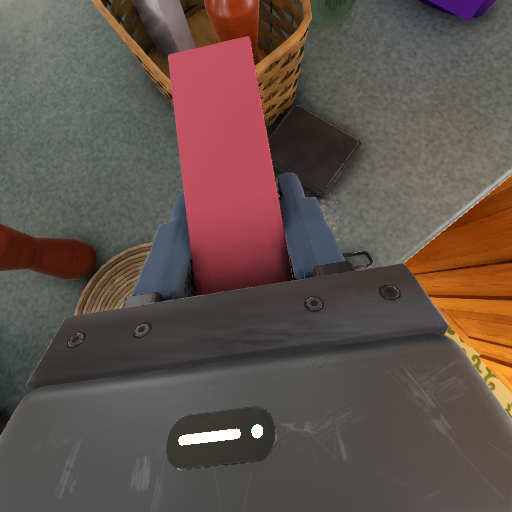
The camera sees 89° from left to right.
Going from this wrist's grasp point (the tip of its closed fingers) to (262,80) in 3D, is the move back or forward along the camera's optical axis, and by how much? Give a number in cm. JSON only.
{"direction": "forward", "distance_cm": 13.3}

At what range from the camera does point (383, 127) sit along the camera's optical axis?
360 mm

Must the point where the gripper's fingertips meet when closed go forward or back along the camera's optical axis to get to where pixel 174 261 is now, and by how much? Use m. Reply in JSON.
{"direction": "back", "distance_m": 0.051}

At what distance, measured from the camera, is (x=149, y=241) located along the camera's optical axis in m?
0.373

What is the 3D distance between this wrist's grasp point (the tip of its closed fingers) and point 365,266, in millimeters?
210

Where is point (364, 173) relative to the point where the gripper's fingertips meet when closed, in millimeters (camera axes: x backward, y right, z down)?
(-204, 157, -83)

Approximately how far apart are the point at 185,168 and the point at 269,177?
37mm

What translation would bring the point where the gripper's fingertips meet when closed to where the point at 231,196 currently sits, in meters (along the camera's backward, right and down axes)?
(0.041, -0.002, 0.005)

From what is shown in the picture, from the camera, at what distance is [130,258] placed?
0.366 meters

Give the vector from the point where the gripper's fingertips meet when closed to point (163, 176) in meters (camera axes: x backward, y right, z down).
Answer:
(-0.234, -0.128, -0.088)

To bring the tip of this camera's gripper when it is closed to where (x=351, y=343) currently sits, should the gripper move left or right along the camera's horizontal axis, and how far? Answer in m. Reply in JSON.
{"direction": "right", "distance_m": 0.029}

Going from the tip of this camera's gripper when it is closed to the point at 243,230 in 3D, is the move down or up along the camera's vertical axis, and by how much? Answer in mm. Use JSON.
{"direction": "down", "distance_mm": 19}

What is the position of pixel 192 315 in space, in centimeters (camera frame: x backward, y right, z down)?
(-6.6, -1.6, 1.5)

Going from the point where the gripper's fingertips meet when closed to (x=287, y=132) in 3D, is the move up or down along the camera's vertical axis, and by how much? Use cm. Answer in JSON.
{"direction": "up", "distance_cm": 13.9}

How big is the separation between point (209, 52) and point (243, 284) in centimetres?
10.8

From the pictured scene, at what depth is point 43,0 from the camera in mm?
453

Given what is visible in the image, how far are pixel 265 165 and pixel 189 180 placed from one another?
0.033 meters

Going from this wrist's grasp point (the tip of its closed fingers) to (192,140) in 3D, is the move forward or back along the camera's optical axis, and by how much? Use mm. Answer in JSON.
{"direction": "back", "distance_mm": 36}

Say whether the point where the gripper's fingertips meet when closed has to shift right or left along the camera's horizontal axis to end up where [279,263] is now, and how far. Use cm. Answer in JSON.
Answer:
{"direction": "right", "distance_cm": 1.8}

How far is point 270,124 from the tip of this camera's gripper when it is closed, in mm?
278
